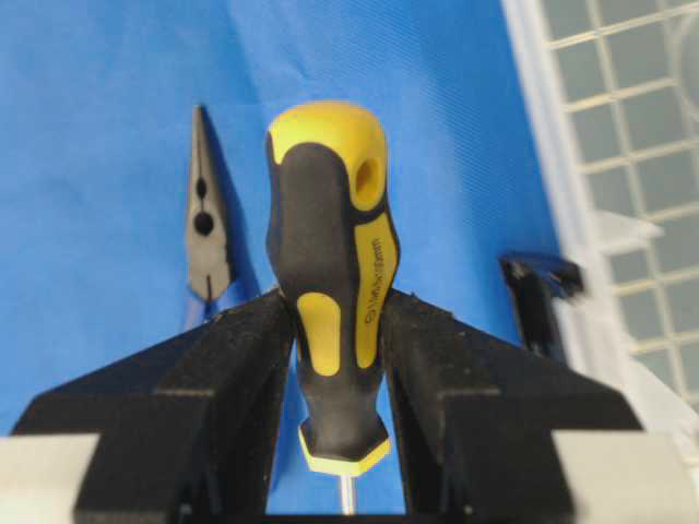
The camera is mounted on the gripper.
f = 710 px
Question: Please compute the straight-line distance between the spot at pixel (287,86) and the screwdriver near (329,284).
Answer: approx. 163 mm

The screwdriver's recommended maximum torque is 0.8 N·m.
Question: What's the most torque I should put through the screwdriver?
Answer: 0.8 N·m

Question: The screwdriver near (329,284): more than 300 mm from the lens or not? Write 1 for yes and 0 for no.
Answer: 0

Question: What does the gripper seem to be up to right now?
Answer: It seems to be picking up or holding a screwdriver by its handle.

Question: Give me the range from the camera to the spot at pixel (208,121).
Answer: approx. 274 mm

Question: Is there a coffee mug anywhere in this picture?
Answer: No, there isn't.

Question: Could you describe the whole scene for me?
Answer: Two dark gripper fingers are around a black and yellow screwdriver handle, above a bright blue surface. A pair of pliers lies to the left, and a pale container or rack with a grid pattern runs along the right side. A blurry black object sits near that grid.

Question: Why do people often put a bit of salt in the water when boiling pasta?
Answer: It seasons the pasta from the inside as it cooks.

